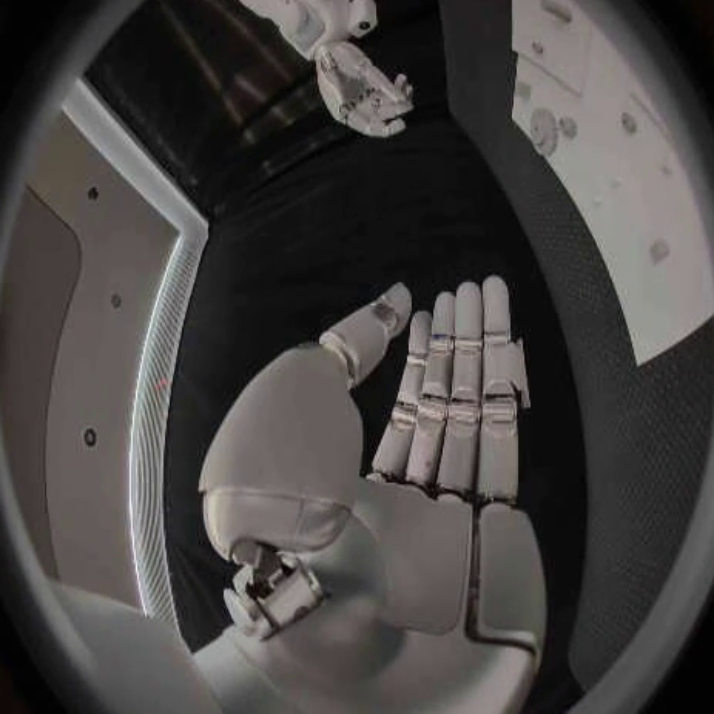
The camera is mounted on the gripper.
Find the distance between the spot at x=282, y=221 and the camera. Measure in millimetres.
1119
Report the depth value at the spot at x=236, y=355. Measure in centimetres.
94.7
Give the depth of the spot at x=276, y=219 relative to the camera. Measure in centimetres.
114.7
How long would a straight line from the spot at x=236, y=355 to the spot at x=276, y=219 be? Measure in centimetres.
71.7
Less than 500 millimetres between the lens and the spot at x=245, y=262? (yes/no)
No
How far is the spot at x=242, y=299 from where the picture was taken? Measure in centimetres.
104.7
